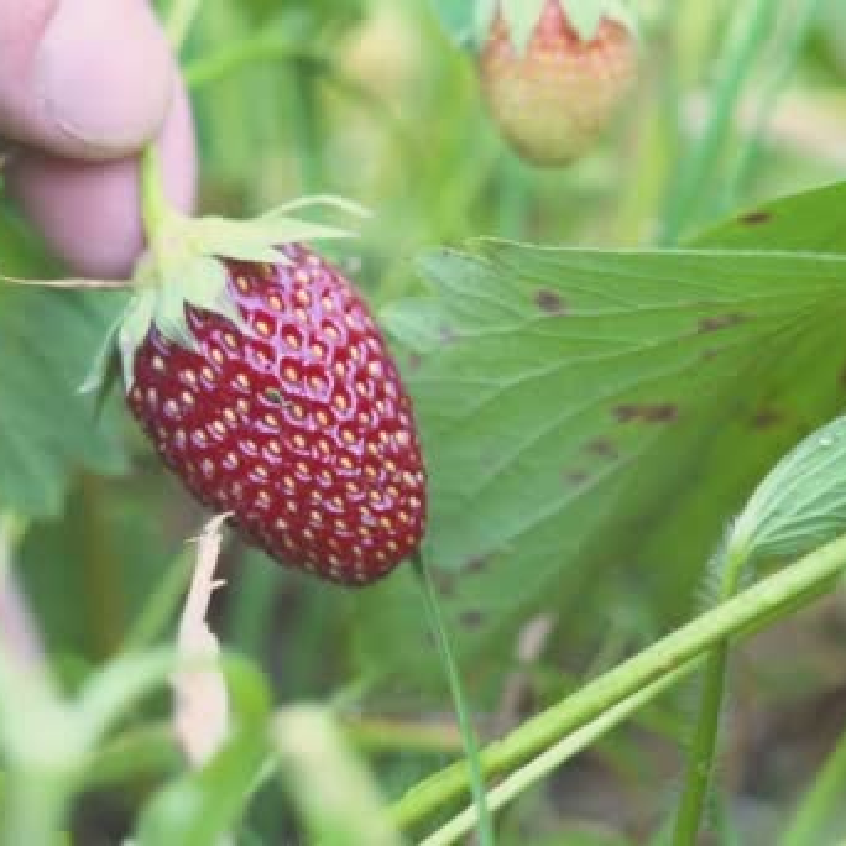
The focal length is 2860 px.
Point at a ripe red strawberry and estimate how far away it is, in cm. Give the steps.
Pixel: (288, 416)
Endpoints: (191, 298), (394, 565)
Size in the image = √((394 - 191)² + (565 - 298)²) = 335 px
True size ≈ 2.6 cm
Depth = focal length × true size / size in the image = 2860 × 2.6 / 335 = 22.2 cm
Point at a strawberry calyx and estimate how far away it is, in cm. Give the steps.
Pixel: (199, 268)
Endpoints: (82, 387), (332, 196)
Size in the image = √((332 - 82)² + (387 - 196)²) = 315 px
True size ≈ 2.5 cm
Depth = focal length × true size / size in the image = 2860 × 2.5 / 315 = 22.7 cm
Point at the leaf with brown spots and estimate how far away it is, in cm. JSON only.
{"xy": [659, 387], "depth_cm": 23.4}
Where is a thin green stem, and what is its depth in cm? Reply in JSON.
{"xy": [641, 671], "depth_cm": 20.7}
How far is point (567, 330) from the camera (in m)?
0.228
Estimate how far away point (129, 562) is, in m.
0.307
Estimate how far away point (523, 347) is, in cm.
23.2
